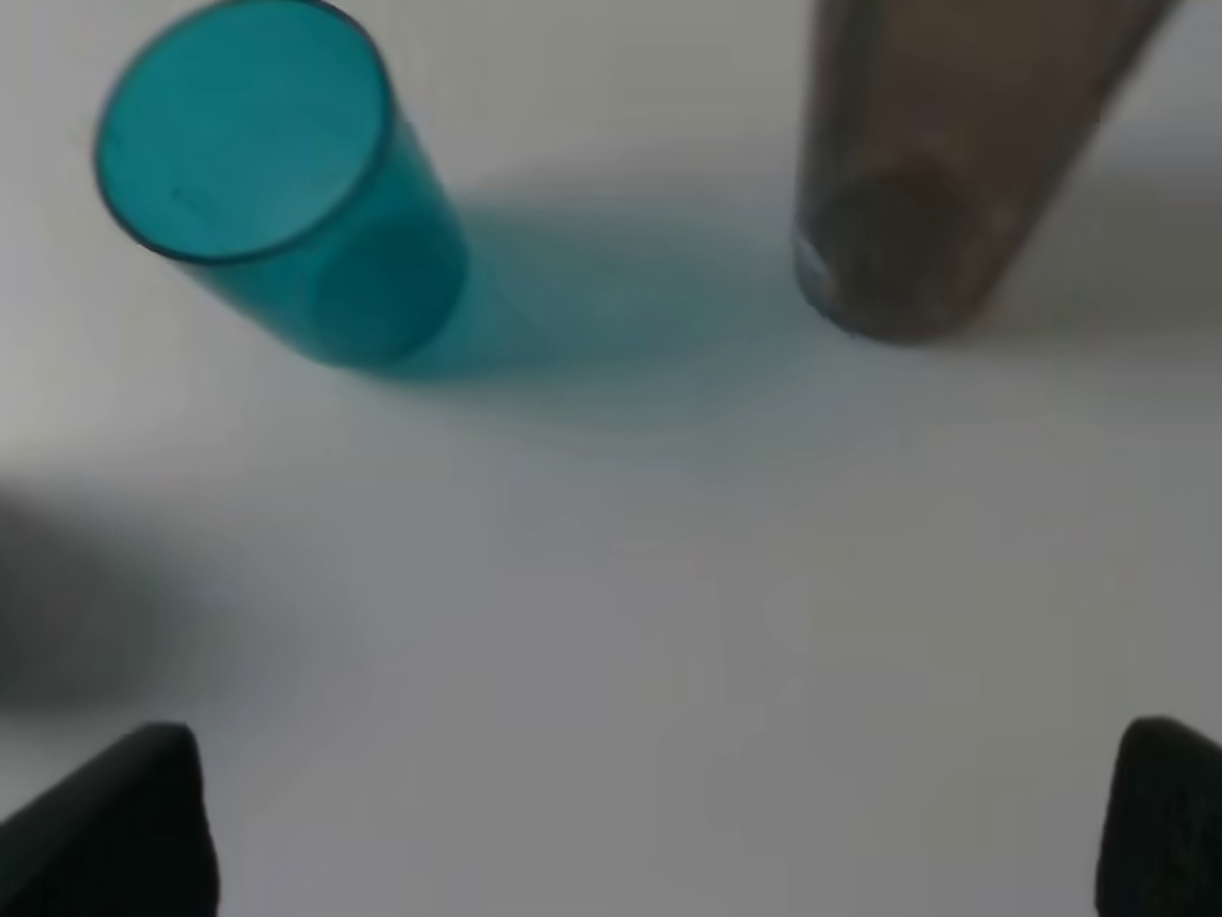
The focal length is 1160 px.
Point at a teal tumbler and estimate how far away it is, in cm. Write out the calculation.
Position in the image: (260, 161)
Edges: (136, 57), (462, 277)
Apparent size = sqrt((462 - 136)^2 + (277 - 57)^2) = 393 px
Real size: about 10.1 cm
Depth = focal length * real size / apparent size = 1160 * 10.1 / 393 = 29.8 cm
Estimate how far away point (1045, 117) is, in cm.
21.1
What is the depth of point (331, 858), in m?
0.323
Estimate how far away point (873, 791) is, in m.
0.313
